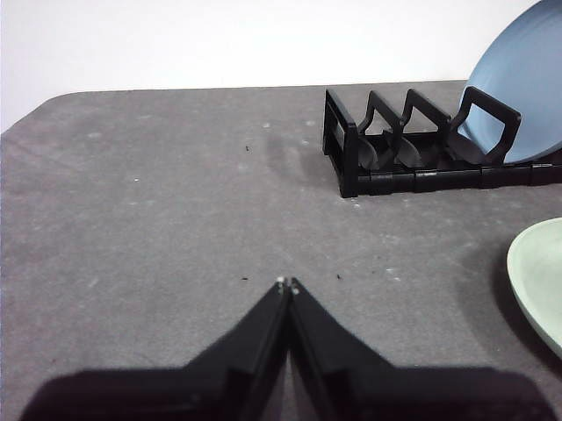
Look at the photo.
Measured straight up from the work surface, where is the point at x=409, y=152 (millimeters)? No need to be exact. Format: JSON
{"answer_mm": 25}
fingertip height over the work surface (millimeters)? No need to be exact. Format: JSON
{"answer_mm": 117}
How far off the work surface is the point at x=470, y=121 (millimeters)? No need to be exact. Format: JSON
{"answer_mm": 32}
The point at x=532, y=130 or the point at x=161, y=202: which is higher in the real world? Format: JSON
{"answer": "point at x=532, y=130"}
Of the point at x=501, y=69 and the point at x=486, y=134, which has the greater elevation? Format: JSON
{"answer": "point at x=501, y=69"}
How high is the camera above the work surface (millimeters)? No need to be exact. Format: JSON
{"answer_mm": 211}
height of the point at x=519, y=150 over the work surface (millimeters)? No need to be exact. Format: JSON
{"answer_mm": 36}
